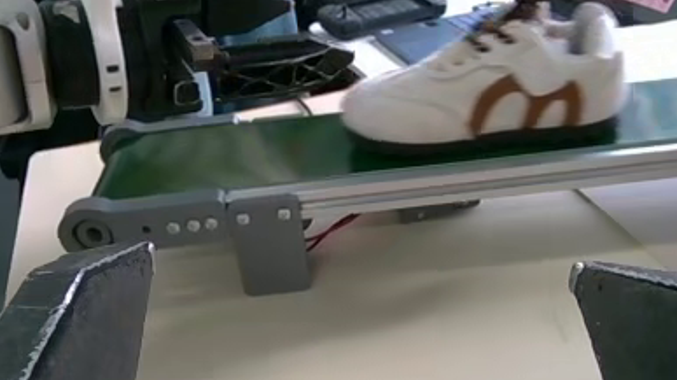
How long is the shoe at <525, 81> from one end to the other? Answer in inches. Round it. 6 inches
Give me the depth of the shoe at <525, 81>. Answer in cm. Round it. 36 centimeters
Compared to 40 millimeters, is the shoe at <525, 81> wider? Yep
